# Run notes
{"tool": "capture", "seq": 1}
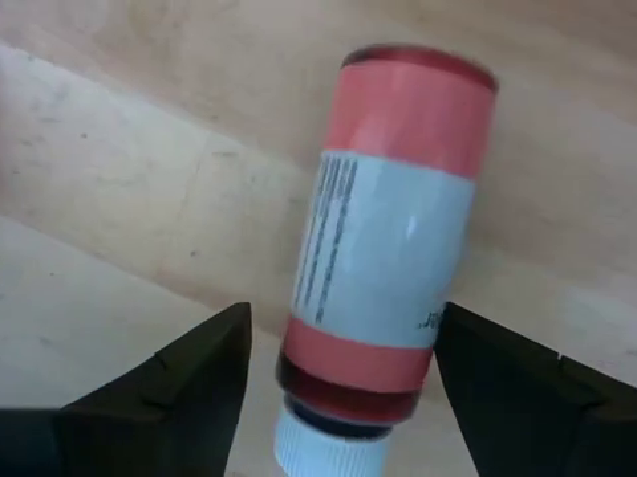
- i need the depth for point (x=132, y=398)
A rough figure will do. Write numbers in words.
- Six centimetres
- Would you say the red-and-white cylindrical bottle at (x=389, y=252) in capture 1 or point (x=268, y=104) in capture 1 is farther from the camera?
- Point (x=268, y=104) in capture 1
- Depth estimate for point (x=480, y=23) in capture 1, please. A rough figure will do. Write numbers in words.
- Eleven centimetres
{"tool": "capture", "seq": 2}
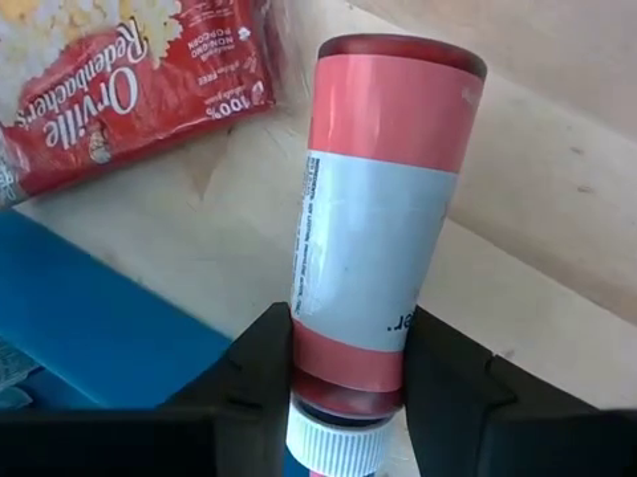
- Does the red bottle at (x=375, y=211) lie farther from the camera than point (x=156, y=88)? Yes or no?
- No
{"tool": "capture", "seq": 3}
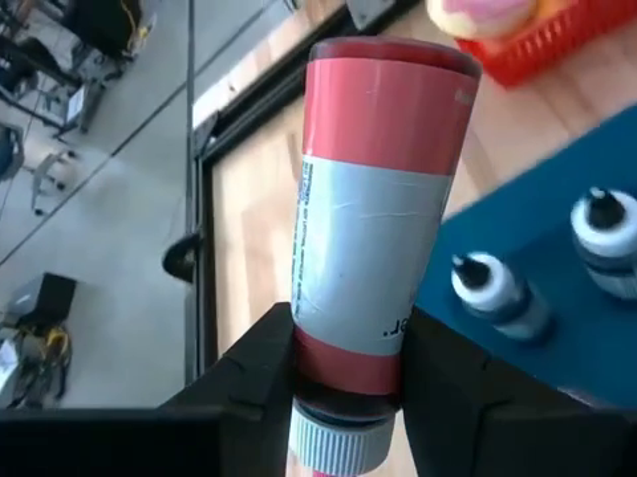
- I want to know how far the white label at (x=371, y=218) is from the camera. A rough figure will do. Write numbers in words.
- Eight centimetres
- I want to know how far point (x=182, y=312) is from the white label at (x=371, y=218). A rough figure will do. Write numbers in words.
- Two hundred seven centimetres
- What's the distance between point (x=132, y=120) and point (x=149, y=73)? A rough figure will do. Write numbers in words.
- Forty-four centimetres
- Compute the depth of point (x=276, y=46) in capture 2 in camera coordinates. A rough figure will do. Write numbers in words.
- Fourteen centimetres
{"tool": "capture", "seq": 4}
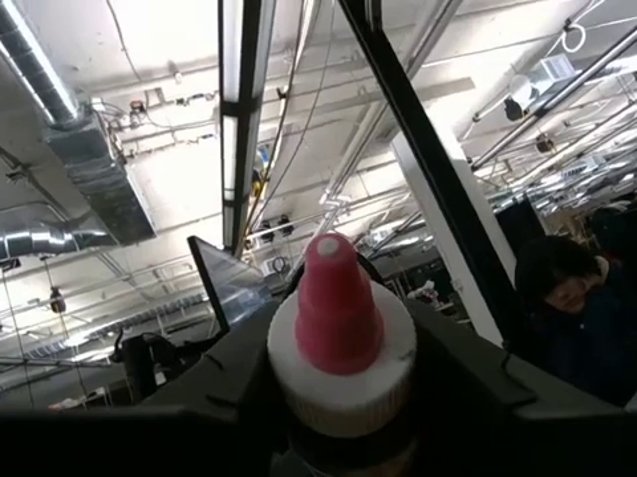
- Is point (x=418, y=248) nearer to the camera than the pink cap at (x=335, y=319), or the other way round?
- The pink cap at (x=335, y=319)
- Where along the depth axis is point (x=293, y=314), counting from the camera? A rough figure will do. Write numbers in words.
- Eight centimetres
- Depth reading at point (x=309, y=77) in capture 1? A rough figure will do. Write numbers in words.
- Eleven centimetres
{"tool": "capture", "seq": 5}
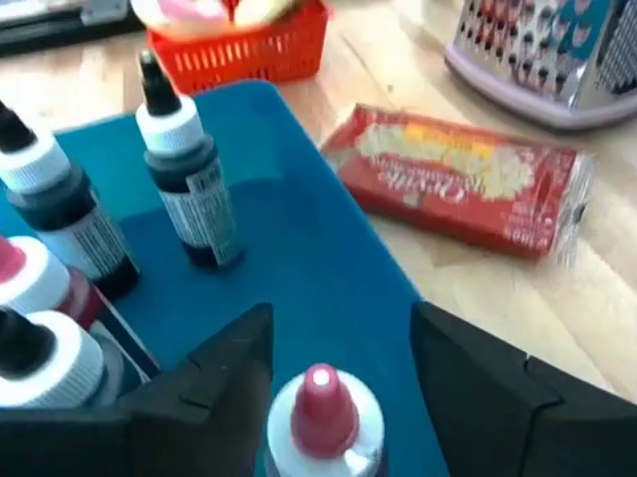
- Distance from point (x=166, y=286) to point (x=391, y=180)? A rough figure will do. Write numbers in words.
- Fifteen centimetres
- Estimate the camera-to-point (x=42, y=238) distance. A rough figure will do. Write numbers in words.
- Twenty centimetres
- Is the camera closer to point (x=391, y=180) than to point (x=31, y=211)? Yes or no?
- No
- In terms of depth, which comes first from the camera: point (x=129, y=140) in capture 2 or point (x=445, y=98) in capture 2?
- Point (x=445, y=98) in capture 2
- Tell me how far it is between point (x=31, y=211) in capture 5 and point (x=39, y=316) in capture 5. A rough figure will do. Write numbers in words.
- Nine centimetres
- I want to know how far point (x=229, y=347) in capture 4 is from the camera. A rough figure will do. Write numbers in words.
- Eight centimetres
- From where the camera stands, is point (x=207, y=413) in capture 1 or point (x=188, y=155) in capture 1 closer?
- Point (x=207, y=413) in capture 1
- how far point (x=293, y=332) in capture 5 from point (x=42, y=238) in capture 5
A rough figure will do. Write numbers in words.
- Thirteen centimetres
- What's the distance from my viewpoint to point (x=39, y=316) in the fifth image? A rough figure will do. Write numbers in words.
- Twelve centimetres
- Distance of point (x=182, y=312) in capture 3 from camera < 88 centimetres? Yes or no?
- No
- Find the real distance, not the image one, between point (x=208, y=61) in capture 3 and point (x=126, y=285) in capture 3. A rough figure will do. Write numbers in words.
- One hundred fifty-two centimetres
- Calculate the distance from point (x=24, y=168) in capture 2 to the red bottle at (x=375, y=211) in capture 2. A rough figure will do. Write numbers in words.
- Eighteen centimetres
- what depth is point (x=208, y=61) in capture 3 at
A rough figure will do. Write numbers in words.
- Two hundred seventy-eight centimetres
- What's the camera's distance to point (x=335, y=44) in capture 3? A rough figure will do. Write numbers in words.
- Seven centimetres
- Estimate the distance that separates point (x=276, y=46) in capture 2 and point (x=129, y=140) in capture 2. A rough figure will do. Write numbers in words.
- Seven centimetres
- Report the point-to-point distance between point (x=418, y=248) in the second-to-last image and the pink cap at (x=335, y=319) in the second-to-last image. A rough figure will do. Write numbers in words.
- Five hundred fifty-four centimetres
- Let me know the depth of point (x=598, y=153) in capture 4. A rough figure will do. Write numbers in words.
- Five hundred twenty-two centimetres
